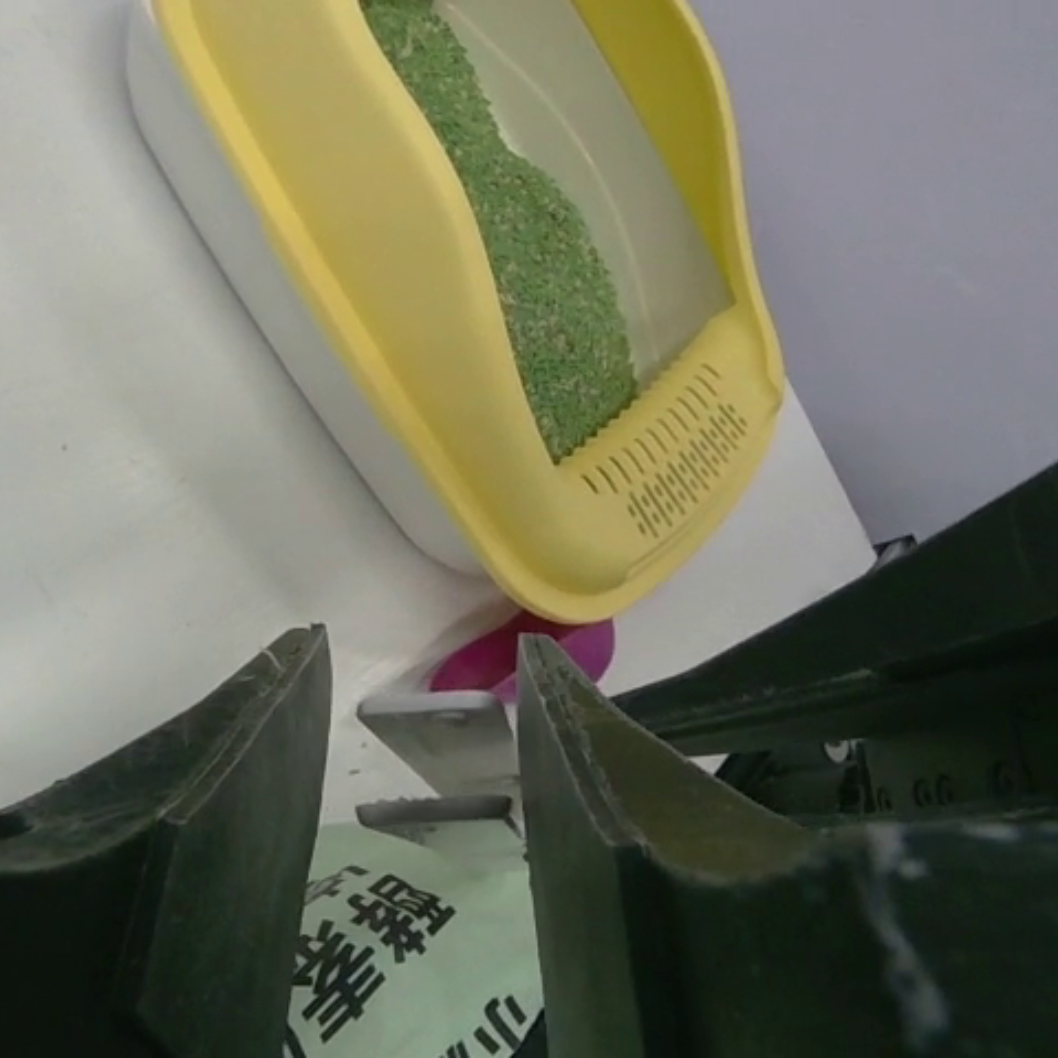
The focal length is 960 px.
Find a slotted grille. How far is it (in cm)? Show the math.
Position in the image: (677, 452)
Endpoints: (650, 426), (709, 492)
Apparent span = √((709 − 650)² + (492 − 426)²) = 89 px
True span ≈ 4.5 cm
Depth = focal length × true span / apparent span = 960 × 4.5 / 89 = 48.5 cm
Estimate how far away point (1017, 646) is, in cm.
14.3
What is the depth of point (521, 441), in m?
0.391
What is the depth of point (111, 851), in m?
0.064
